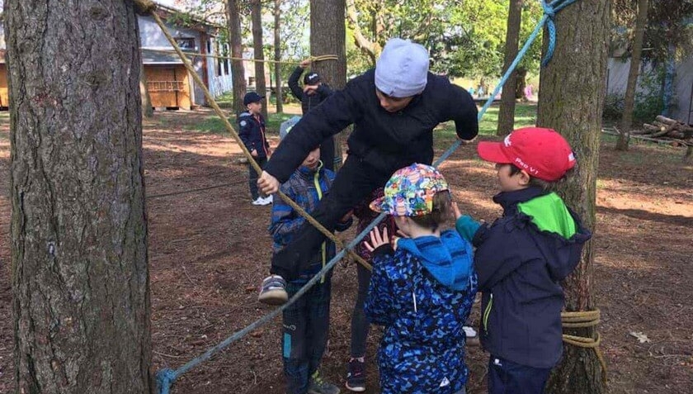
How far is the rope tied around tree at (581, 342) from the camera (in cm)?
250.4
